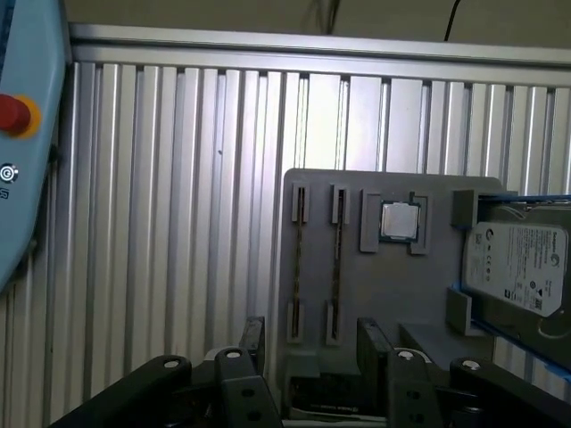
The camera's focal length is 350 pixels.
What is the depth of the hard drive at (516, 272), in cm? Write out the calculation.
True size ≈ 10.6 cm
Edge pixels: (516, 197), (516, 342)
Size in the image = 342 - 197 = 145 px
Depth = focal length × true size / size in the image = 350 × 10.6 / 145 = 25.6 cm
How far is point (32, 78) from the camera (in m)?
0.30
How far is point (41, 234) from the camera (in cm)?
34.1
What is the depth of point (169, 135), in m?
0.34
